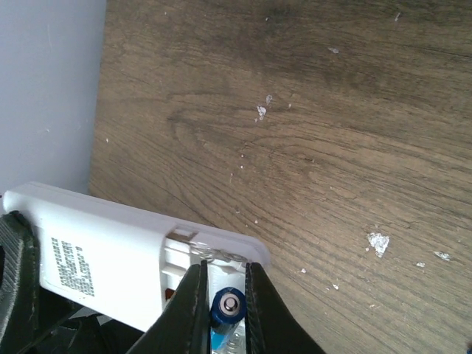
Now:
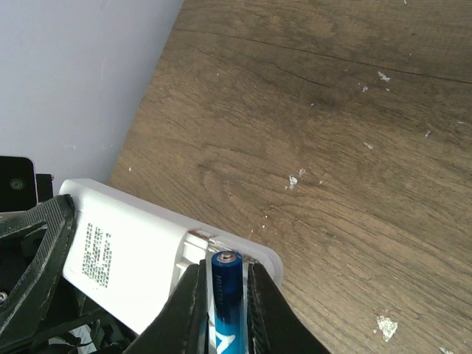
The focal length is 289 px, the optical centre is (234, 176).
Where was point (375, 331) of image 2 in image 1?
[367, 249]
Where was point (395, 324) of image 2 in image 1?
[387, 237]
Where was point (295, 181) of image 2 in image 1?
[264, 110]
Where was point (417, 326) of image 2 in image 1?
[409, 235]
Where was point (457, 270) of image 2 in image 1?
[445, 167]
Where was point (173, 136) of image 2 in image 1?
[138, 94]
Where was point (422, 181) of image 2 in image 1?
[397, 75]
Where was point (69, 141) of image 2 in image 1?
[40, 124]
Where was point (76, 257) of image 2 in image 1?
moved
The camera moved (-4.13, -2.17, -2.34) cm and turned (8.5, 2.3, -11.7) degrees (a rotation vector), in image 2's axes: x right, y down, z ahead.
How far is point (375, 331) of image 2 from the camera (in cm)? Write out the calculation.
Match in image 1: (367, 249)
Lens distortion: small
Corrected for the turn = (367, 249) rotated by (-8.5, -2.3, 11.7) degrees = (338, 321)
Shift in x = 338 − 375 = -37 px
Pixels from centre = 338 − 234 = 104 px
Depth = (focal length × move right − pixels from centre × move ahead) / shift = (289 × (-4.13) − 104 × (-2.34)) / (-37) = (-1193.57 − (-243.36)) / (-37) = -950.21 / (-37) = 25.7 cm
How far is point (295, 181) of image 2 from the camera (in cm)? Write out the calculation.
Match in image 1: (264, 110)
Lens distortion: small
Corrected for the turn = (264, 110) rotated by (-8.5, -2.3, 11.7) degrees = (260, 160)
Shift in x = 260 − 295 = -35 px
Pixels from centre = 260 − 234 = 26 px
Depth = (focal length × move right − pixels from centre × move ahead) / shift = (289 × (-4.13) − 26 × (-2.34)) / (-35) = (-1193.57 − (-60.84)) / (-35) = -1132.73 / (-35) = 32.4 cm
